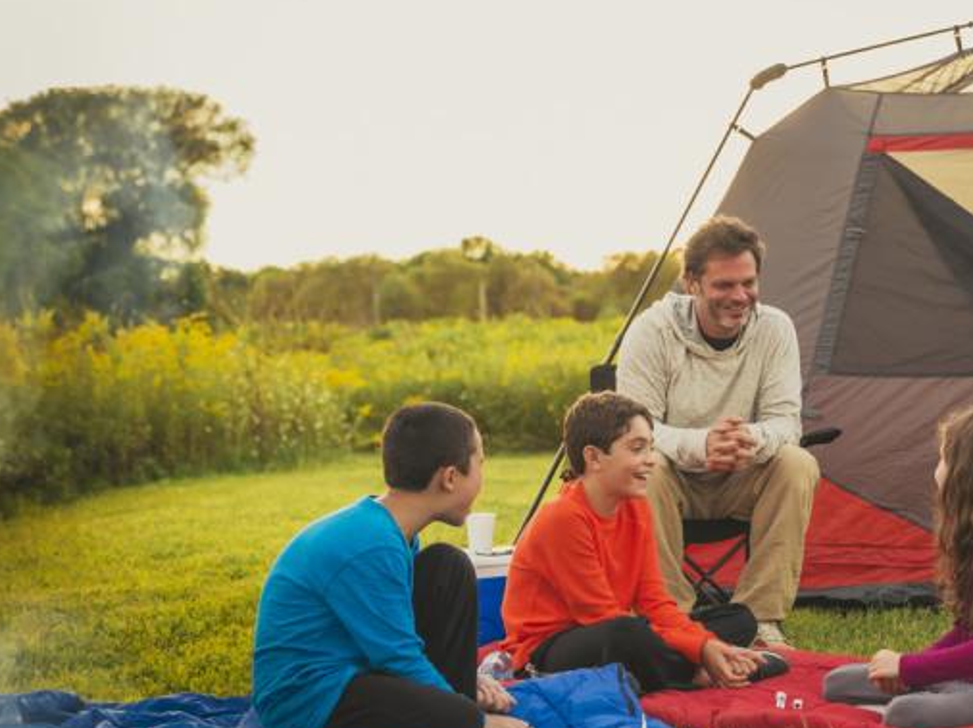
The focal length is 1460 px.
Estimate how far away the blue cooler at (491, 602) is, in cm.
423.4
